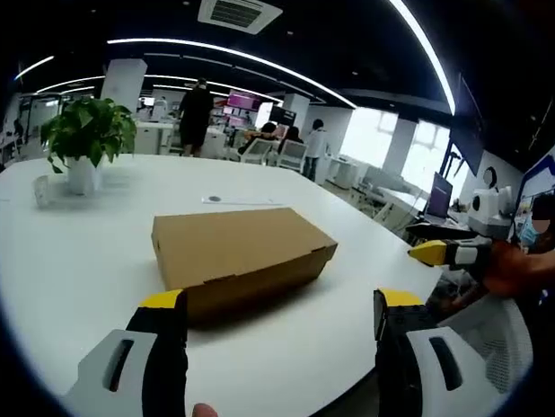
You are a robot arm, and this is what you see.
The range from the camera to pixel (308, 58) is 11.4 feet.
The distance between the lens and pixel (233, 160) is 9.3 feet.
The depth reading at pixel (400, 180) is 12.8 feet.
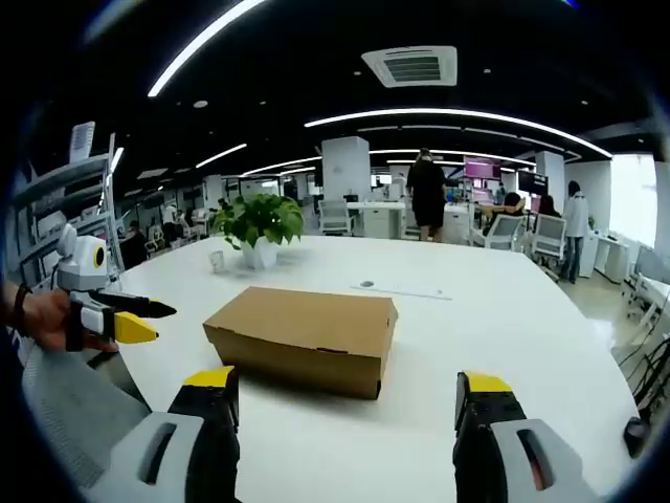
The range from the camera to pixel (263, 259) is 2.7 feet.
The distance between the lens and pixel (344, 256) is 3.0 feet.
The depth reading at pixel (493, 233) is 6.8 feet.
